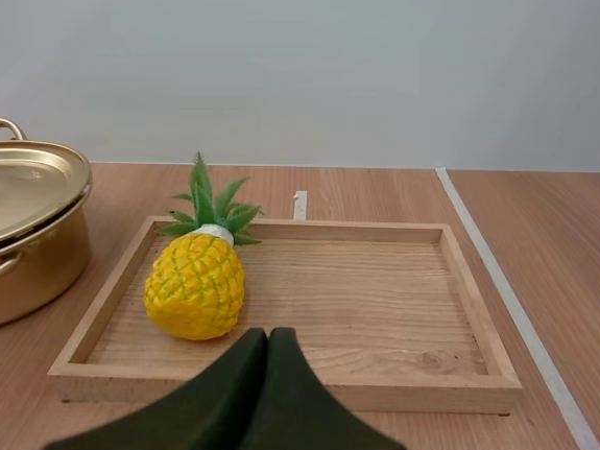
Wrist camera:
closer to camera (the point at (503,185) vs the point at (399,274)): The point at (399,274).
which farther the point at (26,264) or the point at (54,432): The point at (26,264).
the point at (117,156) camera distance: 19.2 inches.
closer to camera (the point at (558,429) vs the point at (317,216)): The point at (558,429).
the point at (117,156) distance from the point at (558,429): 19.4 inches.
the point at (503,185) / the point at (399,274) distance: 8.6 inches.
